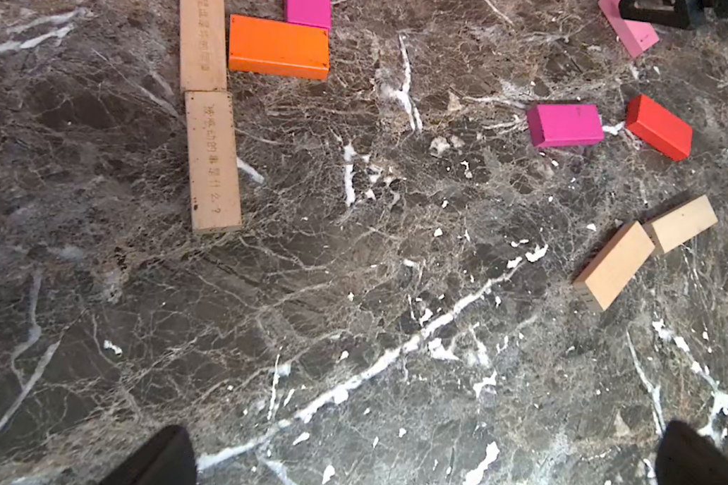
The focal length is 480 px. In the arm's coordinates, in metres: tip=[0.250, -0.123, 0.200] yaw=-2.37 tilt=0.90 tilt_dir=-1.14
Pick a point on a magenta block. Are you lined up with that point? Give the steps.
Magenta block: pixel (561, 125)
Where the gripper would land if it went straight down: (287, 399)
Offset right in the picture ≈ 0.187 m
Offset up in the picture ≈ 0.181 m
Picture right, in the arm's axes = (cos(yaw), sin(yaw)) = (cos(-2.37), sin(-2.37)) = (-0.717, -0.697)
Picture up, in the arm's axes = (-sin(yaw), cos(yaw)) = (0.697, -0.717)
Move = offset right · picture right + offset up · picture up = 0.187 · (-0.717, -0.697) + 0.181 · (0.697, -0.717) = (-0.008, -0.260) m
Goal = tip + move = (0.250, -0.123) + (-0.008, -0.260) = (0.242, -0.383) m
Distance to move = √((-0.008)² + (-0.260)²) = 0.260 m
Lined up (within 0.02 m)? 0.260 ≥ 0.02, so no
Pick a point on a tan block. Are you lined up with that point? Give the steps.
Tan block: pixel (623, 254)
Where the gripper would land if it went straight down: (287, 399)
Offset right in the picture ≈ 0.236 m
Offset up in the picture ≈ 0.090 m
Picture right, in the arm's axes = (cos(yaw), sin(yaw)) = (cos(-2.37), sin(-2.37)) = (-0.717, -0.697)
Picture up, in the arm's axes = (-sin(yaw), cos(yaw)) = (0.697, -0.717)
Move = offset right · picture right + offset up · picture up = 0.236 · (-0.717, -0.697) + 0.090 · (0.697, -0.717) = (-0.106, -0.229) m
Goal = tip + move = (0.250, -0.123) + (-0.106, -0.229) = (0.144, -0.352) m
Distance to move = √((-0.106)² + (-0.229)²) = 0.252 m
Lined up (within 0.02 m)? 0.252 ≥ 0.02, so no
